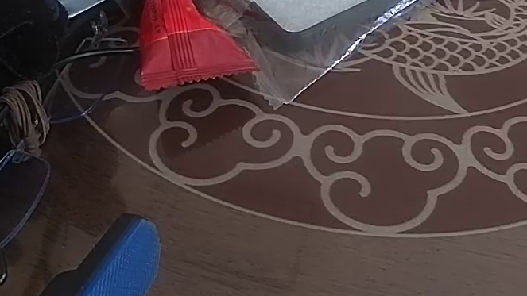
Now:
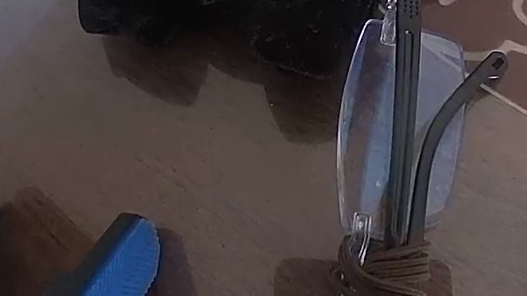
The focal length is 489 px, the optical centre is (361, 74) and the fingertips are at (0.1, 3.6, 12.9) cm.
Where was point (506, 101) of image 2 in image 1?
[243, 210]
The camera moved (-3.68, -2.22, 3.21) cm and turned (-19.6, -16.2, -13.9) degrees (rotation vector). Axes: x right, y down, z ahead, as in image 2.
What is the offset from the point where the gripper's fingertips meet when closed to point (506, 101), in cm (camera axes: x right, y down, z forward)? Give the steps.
In image 1: (243, 210)
Lens distortion: too large to triangulate
Depth: about 13.0 cm
Right of the camera = (x - centre x) * depth / focal length = (506 - 361) * 13.0 / 489 = 3.9 cm
Down from the camera = (y - centre y) * depth / focal length = (101 - 74) * 13.0 / 489 = 0.7 cm
From the fingertips = (right, down, depth) - fingertips = (3.9, 0.7, 13.0) - (0.1, 3.6, 12.9) = (3.8, -2.9, 0.1) cm
If I closed now, would that point be between the fingertips? no
